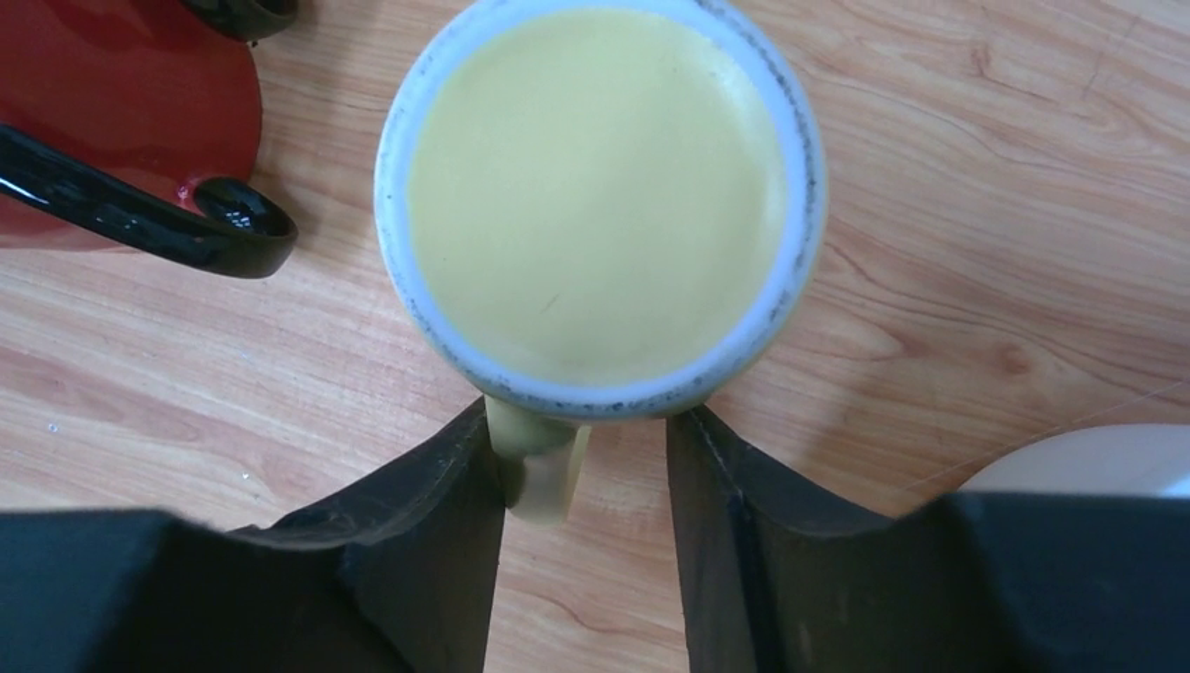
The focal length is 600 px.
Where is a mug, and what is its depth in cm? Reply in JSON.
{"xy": [526, 440], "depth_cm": 13.2}
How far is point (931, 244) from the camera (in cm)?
16.8
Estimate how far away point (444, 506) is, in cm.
8.2
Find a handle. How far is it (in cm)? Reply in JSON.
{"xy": [233, 241], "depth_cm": 14.4}
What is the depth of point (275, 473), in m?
0.195
